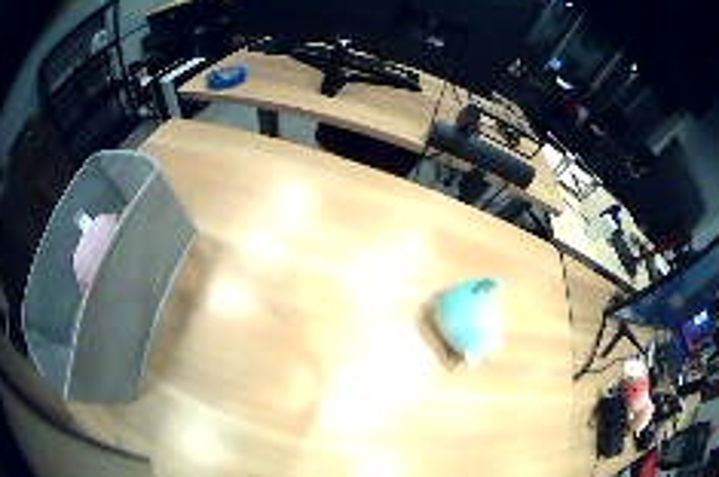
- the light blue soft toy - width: 4 inches
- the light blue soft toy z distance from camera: 12 inches
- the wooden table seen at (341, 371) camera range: 12 inches
